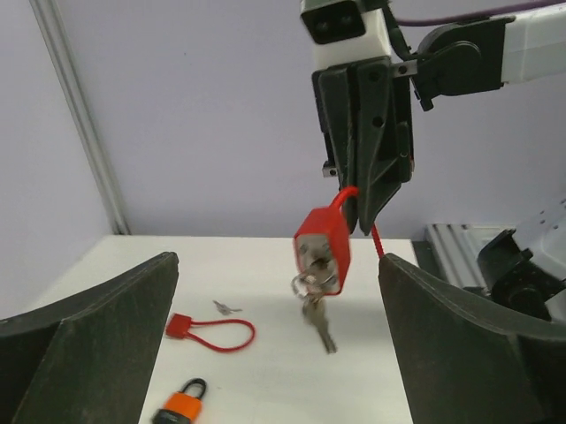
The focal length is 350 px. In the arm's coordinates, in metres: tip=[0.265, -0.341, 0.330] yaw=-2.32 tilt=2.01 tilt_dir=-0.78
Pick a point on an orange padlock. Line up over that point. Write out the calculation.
Orange padlock: at (181, 410)
Spot straight below the gripper: below the image
Gap right in the image ≈ -0.140 m
Gap up in the image ≈ 0.137 m
Image right, in the arm's axes = (cos(yaw), sin(yaw)) = (cos(-2.32), sin(-2.32)) = (-0.681, -0.732)
Image up, in the arm's axes = (-sin(yaw), cos(yaw)) = (0.732, -0.681)
Move = gap right × image right + gap up × image up = -0.140 × (-0.681, -0.732) + 0.137 × (0.732, -0.681) = (0.196, 0.009) m
Goal = tip + move = (0.265, -0.341) + (0.196, 0.009) = (0.461, -0.332) m
Distance to move = √(0.196² + 0.009²) = 0.196 m
Lined up before moving (within 0.02 m)? 0.196 ≥ 0.02, so no
